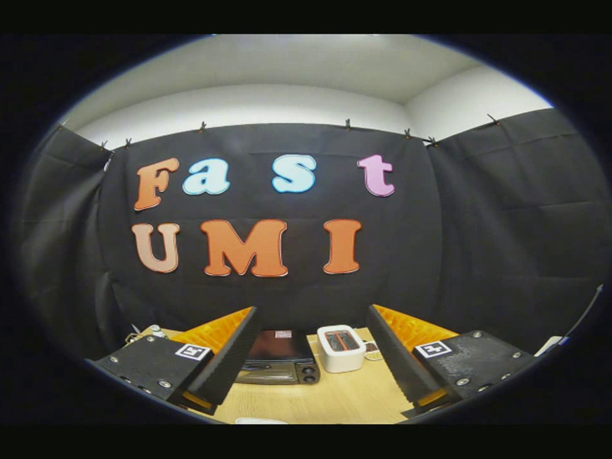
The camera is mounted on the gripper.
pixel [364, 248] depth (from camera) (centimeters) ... 96.0
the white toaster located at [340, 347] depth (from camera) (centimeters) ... 58.9
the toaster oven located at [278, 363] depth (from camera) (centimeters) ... 47.4
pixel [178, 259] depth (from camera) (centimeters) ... 84.3
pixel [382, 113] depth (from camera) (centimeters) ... 148.8
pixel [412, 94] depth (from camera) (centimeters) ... 136.3
